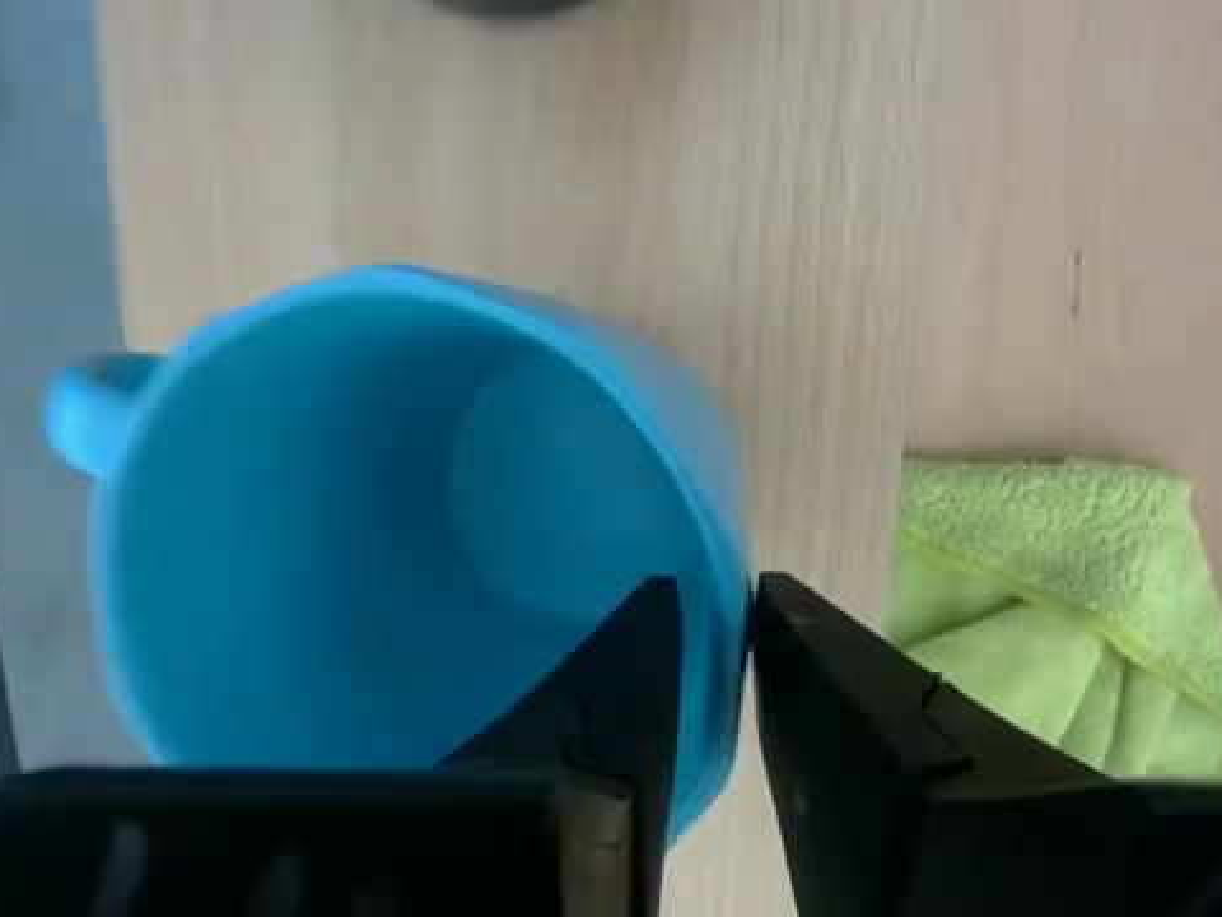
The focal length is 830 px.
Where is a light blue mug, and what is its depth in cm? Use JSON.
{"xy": [385, 561], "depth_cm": 15.1}
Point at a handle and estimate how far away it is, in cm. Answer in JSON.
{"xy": [77, 406], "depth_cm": 11.1}
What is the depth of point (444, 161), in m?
0.187
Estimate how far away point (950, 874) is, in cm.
5.3
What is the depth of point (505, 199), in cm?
18.6
